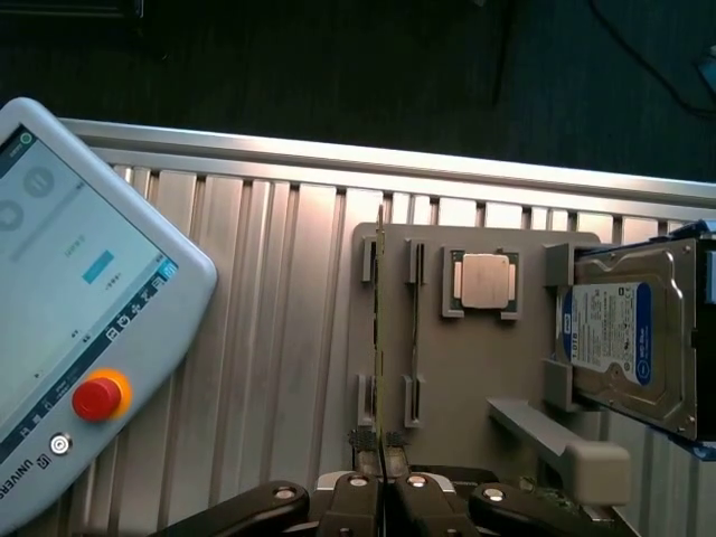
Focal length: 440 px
(1) Estimate the distance between the camera and the teach pendant at 77,312. Report lengths in centimetres.
Solution: 32.9 centimeters from the camera.
(2) What depth does the camera see the square silver processor at 484,280 at? Report lengths in centimetres.
Solution: It's 34.9 centimeters away.
(3) What's the distance from my viewpoint to the ribbed aluminium table at 280,336? Report lengths in centimetres.
Solution: Close to 36.5 centimeters.
(4) Tell me how far into the scene the hard drive at 621,336 sits, measured from the camera. Report lengths in centimetres.
Solution: About 27.1 centimeters from the camera.
(5) The teach pendant at 77,312 from the ribbed aluminium table at 280,336, distance? Report lengths in centimetres.
Solution: My estimate is 15.3 centimeters.
(6) Please report the distance between the lens and point 571,371. Report lengths in centimetres.
Solution: It's roughly 32.3 centimeters from the lens.
